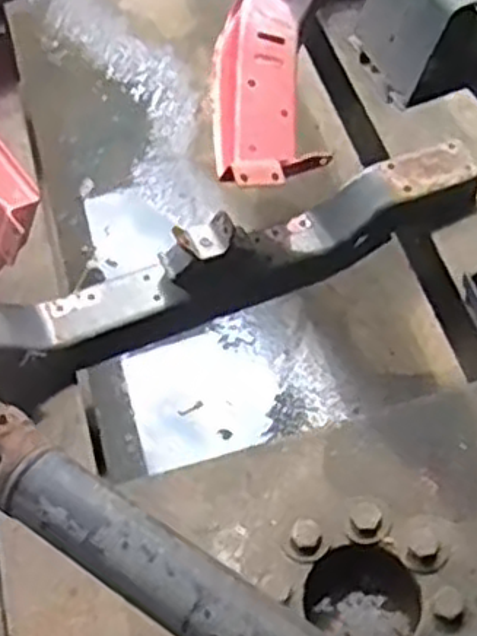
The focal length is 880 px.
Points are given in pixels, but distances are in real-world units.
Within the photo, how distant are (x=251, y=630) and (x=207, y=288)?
1.980 ft

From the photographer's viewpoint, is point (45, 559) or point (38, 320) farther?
point (38, 320)

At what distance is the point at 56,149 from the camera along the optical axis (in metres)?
1.892

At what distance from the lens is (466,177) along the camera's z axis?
47.26 inches

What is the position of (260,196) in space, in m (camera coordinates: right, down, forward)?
(0.044, -0.234, 1.736)

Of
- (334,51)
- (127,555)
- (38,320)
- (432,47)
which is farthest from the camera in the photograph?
(334,51)

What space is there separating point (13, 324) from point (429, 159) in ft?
1.953

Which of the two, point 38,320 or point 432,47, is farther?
point 38,320

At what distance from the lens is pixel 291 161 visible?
3.691 ft

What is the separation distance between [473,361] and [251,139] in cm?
40.6

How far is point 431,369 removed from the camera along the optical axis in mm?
1490

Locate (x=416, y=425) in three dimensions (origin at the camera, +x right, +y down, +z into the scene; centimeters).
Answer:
(22.0, 13.3, 107.3)

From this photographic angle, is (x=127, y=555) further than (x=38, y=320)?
No

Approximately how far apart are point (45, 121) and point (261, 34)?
0.885 m

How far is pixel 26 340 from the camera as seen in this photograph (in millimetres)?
1078

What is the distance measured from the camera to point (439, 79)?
0.958 meters

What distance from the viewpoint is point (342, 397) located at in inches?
58.80

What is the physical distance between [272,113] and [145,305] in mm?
294

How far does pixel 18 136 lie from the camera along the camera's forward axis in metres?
1.403

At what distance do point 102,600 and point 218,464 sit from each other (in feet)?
0.703

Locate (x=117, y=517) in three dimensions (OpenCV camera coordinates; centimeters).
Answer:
(-9.2, 15.2, 66.6)

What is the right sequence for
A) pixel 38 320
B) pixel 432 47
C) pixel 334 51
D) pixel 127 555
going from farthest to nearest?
pixel 334 51 → pixel 38 320 → pixel 432 47 → pixel 127 555

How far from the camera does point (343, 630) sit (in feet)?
3.230
